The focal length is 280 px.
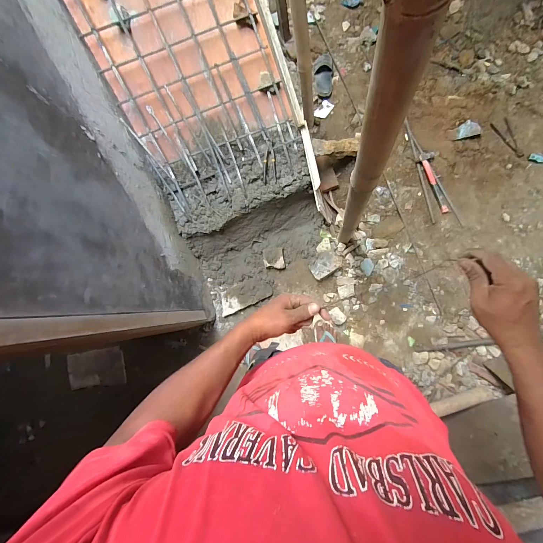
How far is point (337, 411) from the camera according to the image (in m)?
0.309

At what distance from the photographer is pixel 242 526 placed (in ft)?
0.616

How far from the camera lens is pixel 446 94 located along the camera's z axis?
1.447 m

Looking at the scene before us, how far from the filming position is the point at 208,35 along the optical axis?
48.42 inches

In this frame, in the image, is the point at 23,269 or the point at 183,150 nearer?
the point at 23,269

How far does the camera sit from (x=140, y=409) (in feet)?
1.379

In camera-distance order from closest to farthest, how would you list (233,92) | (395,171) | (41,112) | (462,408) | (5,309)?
(5,309)
(41,112)
(462,408)
(233,92)
(395,171)

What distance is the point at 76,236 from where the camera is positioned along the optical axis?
74.5cm

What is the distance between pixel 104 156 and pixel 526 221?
6.106 ft

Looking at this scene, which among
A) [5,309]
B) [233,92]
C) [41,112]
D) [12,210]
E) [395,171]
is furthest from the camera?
[395,171]

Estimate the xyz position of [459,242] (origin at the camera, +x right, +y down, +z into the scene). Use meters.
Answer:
(0.914, -0.144, 1.315)

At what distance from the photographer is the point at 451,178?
1.387 m

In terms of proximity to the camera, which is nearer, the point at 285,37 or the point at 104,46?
the point at 104,46

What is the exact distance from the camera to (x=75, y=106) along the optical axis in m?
0.968

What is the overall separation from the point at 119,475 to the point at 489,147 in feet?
6.095

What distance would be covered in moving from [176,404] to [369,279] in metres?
1.196

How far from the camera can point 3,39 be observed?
29.68 inches

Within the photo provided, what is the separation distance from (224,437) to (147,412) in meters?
0.201

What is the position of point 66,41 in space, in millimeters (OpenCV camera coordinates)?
(-754, -857, 1084)

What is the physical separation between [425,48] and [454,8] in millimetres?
2005

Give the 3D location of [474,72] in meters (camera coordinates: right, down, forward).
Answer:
(1.126, -1.100, 1.474)

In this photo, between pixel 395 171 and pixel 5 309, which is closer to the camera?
pixel 5 309

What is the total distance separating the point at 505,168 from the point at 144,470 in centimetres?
180.7
